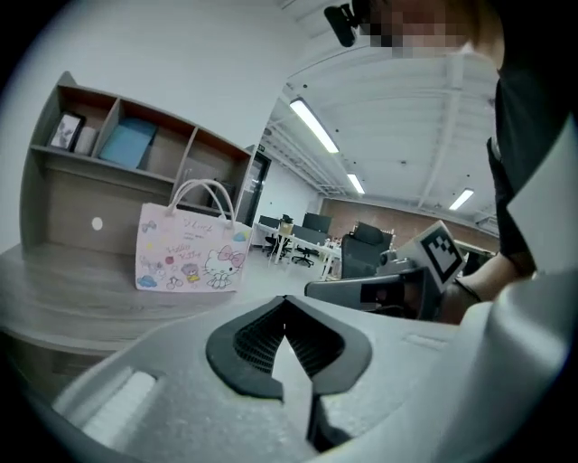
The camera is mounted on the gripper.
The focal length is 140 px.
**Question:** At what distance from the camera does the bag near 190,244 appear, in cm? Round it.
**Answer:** Roughly 36 centimetres.

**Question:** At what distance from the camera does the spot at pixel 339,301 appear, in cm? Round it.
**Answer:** Roughly 12 centimetres.

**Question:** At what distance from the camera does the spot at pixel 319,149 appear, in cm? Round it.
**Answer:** Roughly 303 centimetres.

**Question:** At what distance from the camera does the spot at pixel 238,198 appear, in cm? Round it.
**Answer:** Roughly 57 centimetres.

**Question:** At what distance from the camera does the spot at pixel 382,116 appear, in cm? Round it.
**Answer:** Roughly 146 centimetres.

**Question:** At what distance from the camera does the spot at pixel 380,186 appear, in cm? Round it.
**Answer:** Roughly 387 centimetres.

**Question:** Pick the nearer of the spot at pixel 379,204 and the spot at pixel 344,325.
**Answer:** The spot at pixel 344,325.

